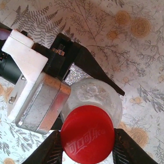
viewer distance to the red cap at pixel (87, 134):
9 cm
